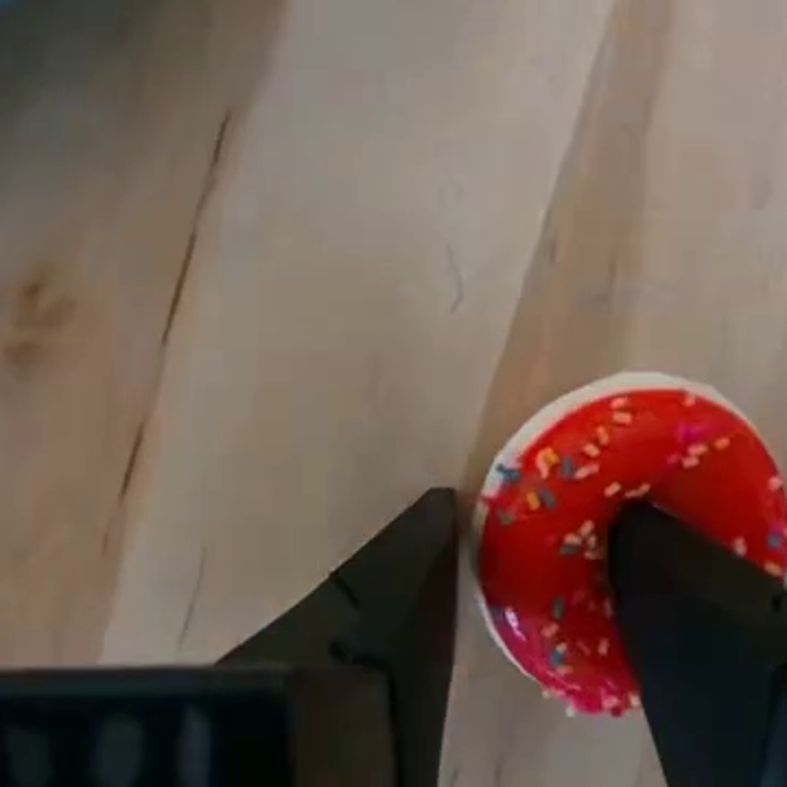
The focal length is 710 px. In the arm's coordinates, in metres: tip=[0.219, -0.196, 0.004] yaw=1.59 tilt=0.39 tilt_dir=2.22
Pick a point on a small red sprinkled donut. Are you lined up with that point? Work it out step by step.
Small red sprinkled donut: pixel (643, 471)
Spot straight below the gripper: (539, 524)
Gap right in the picture ≈ 0.011 m
Gap up in the picture ≈ 0.010 m
Picture right, in the arm's axes = (cos(yaw), sin(yaw)) = (cos(1.59), sin(1.59)) = (-0.019, 1.000)
Picture up, in the arm's axes = (-sin(yaw), cos(yaw)) = (-1.000, -0.019)
Move = gap right × picture right + gap up × picture up = 0.011 × (-0.019, 1.000) + 0.010 × (-1.000, -0.019) = (-0.010, 0.011) m
New position = tip + move = (0.219, -0.196) + (-0.010, 0.011) = (0.209, -0.185) m
Distance to move = √((-0.010)² + 0.011²) = 0.015 m
Lined up (within 0.02 m)? 0.015 < 0.02, so yes
